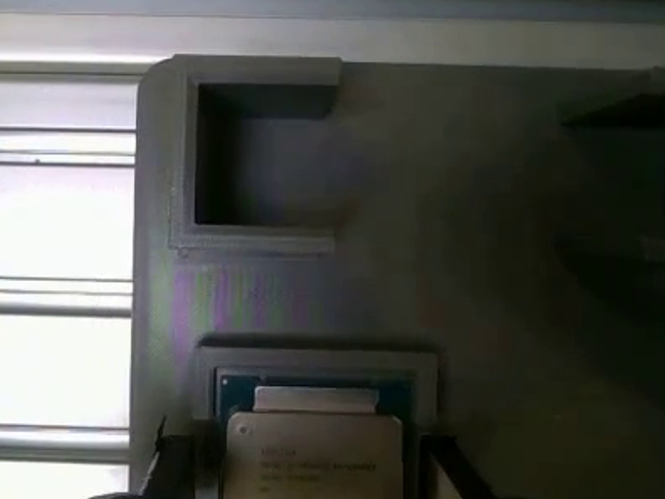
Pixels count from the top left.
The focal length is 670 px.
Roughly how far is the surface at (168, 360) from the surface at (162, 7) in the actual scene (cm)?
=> 9.2 cm.
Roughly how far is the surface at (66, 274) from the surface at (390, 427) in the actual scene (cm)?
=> 9.2 cm.
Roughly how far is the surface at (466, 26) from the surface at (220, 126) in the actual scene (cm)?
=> 6.9 cm.
